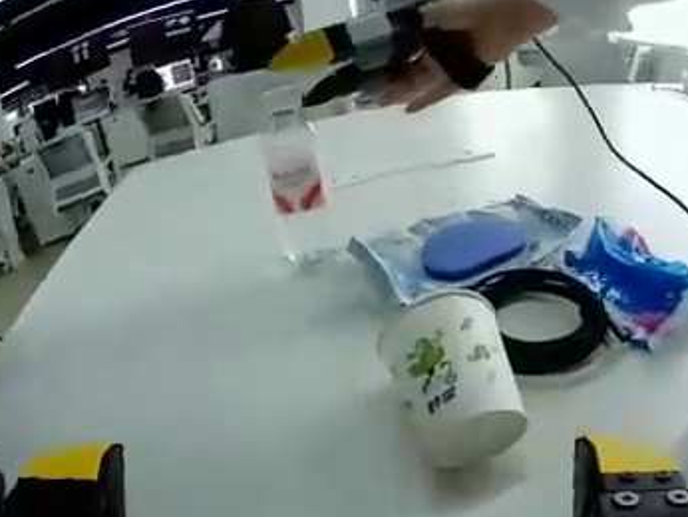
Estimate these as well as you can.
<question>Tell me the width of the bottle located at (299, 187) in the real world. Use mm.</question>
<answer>49 mm</answer>
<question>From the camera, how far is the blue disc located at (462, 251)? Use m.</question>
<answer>0.378 m</answer>
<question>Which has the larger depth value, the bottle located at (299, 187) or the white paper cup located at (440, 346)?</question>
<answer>The bottle</answer>
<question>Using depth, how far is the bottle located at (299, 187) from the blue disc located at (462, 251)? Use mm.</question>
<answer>160 mm</answer>
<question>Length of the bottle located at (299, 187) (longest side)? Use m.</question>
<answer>0.157 m</answer>
